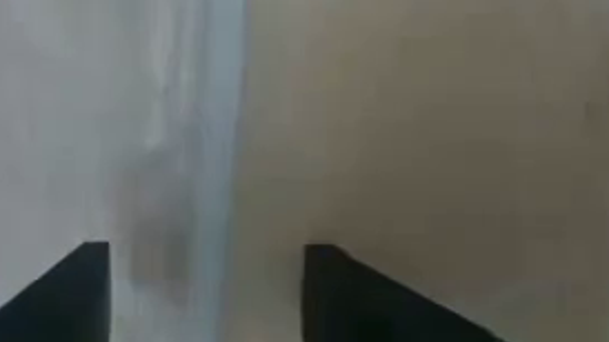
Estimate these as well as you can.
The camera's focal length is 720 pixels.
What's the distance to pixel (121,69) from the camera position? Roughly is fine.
Pixel (121,69) sits about 10 cm away.
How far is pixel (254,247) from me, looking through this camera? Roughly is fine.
Depth: 11 cm.
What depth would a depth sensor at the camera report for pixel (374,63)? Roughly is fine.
Looks like 10 cm.
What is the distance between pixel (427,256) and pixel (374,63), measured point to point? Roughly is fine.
It comes to 3 cm.
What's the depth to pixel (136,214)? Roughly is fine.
It's 11 cm away.
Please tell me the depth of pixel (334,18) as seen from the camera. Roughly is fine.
10 cm from the camera.
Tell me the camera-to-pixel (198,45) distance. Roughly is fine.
Close to 10 cm.
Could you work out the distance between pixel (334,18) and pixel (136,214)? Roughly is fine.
4 cm
